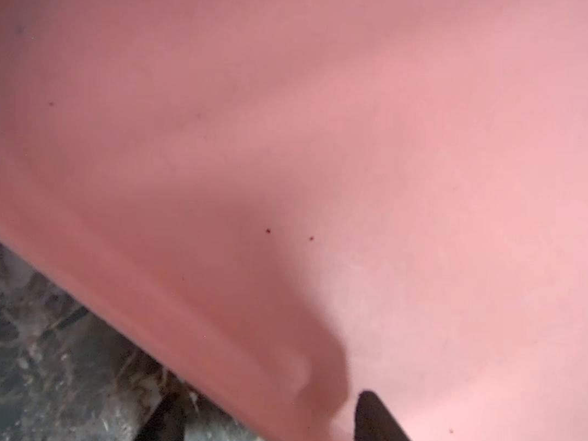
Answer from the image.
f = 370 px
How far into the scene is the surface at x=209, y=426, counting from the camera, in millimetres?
102 millimetres.

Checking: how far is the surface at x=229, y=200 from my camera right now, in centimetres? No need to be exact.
9 centimetres.

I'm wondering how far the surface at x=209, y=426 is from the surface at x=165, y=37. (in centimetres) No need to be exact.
10 centimetres.

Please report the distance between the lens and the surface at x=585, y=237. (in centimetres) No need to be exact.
11 centimetres.

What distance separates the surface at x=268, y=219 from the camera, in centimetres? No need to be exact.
9 centimetres.

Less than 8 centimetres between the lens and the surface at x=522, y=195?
No.

